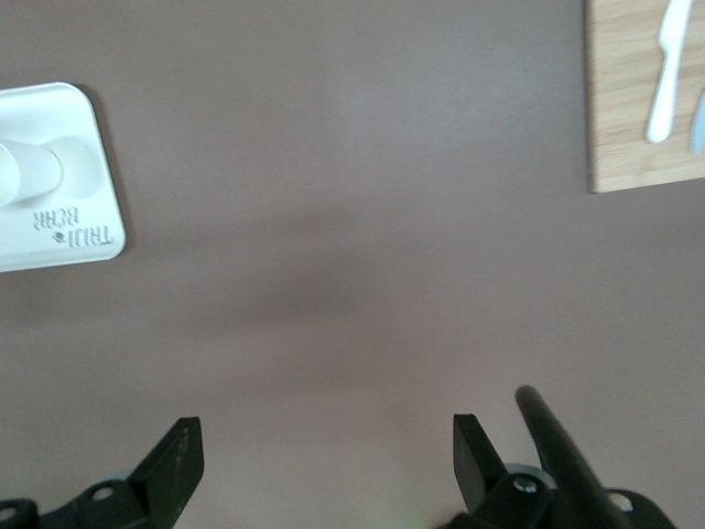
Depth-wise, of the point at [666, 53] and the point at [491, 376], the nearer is the point at [666, 53].
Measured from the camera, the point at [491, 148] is 510mm away.
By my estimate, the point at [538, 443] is 130mm from the camera.
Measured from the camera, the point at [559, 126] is 499mm away.
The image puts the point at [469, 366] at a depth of 586mm.
